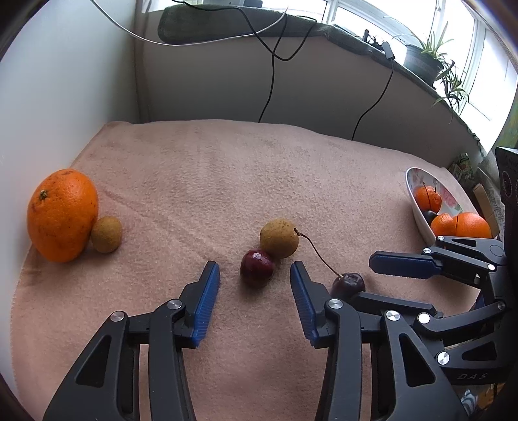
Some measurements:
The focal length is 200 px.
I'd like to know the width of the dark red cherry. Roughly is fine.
0.02 m
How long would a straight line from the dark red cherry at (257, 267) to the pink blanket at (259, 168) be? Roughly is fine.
0.11 m
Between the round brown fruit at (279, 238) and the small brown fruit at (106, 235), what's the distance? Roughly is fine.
0.12 m
